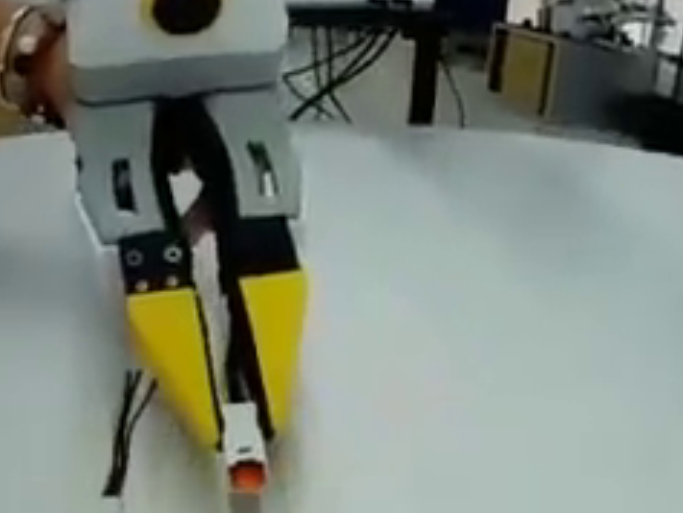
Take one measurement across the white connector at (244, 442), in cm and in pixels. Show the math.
Physical span: about 2.5 cm
Endpoints: (244, 404), (244, 491)
Apparent span = 491 - 404 = 87 px
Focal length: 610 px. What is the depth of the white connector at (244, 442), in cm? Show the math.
Depth = focal length * physical span / apparent span = 610 * 2.5 / 87 = 17.5 cm
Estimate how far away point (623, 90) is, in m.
4.125
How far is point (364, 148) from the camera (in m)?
0.561
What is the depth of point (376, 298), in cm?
31.6
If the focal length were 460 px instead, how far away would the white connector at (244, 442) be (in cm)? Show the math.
Depth = focal length * physical span / apparent span = 460 * 2.5 / 87 = 13.2 cm
